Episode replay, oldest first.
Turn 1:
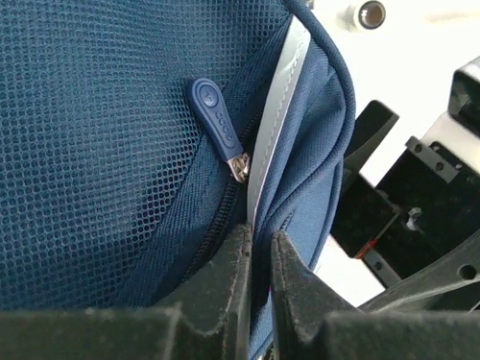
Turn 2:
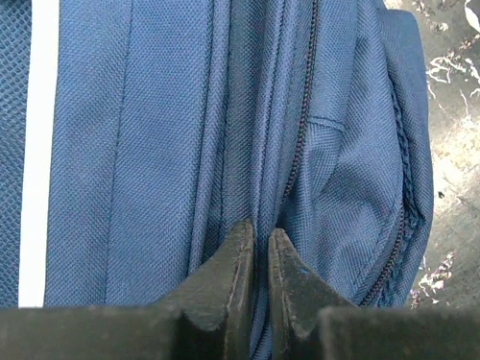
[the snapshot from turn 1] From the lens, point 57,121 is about 12 centimetres away.
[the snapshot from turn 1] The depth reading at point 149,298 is 13 centimetres.
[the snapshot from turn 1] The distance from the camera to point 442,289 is 21 centimetres.
